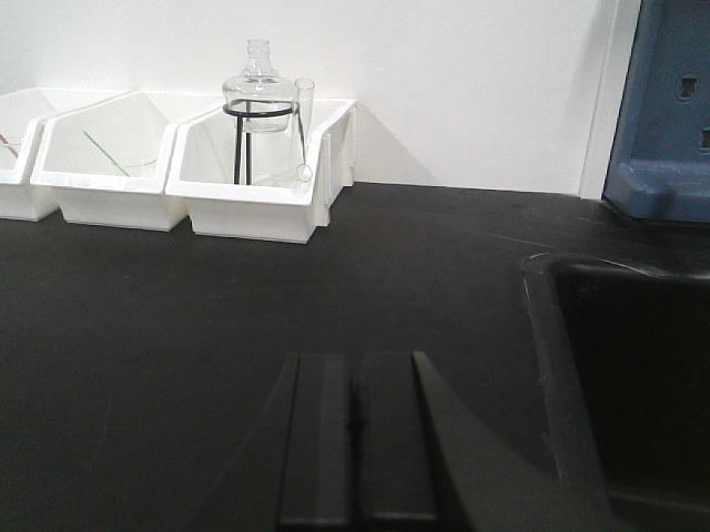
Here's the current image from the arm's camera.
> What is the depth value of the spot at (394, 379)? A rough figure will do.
10 cm
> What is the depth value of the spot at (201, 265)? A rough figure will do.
55 cm
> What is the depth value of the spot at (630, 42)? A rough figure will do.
61 cm
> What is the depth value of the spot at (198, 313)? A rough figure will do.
47 cm
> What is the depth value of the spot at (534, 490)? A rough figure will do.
7 cm
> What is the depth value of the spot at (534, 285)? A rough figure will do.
43 cm
